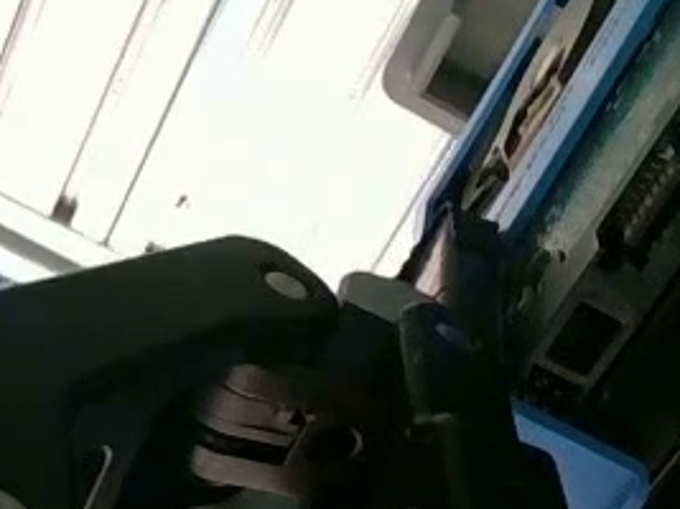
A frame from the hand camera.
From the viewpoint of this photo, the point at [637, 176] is 4.7 in away.
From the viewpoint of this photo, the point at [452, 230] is 6.3 in away.
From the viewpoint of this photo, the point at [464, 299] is 5.4 in away.
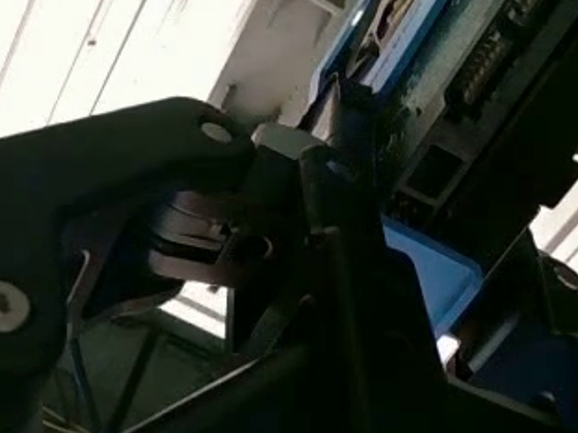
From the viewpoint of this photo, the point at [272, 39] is 18.7 in away.
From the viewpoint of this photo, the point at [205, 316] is 24.0 in away.
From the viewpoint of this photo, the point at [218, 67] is 19.7 in away.
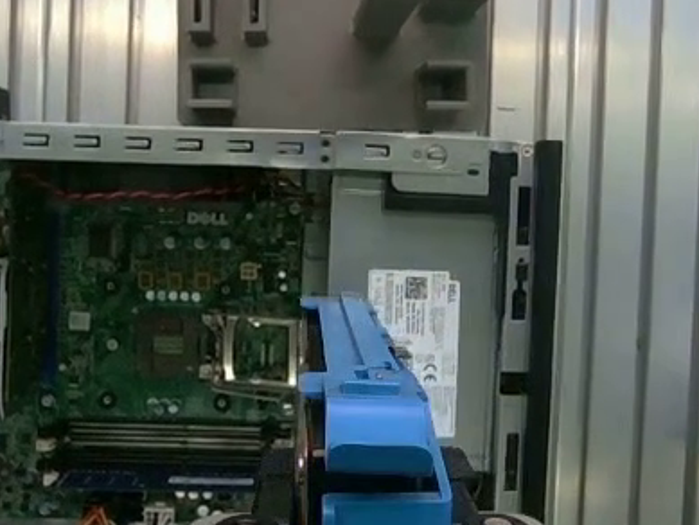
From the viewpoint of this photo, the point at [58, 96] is 18.2 in away.
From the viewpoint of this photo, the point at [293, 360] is 18.4 in away.
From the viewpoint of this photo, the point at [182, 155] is 12.0 in away.
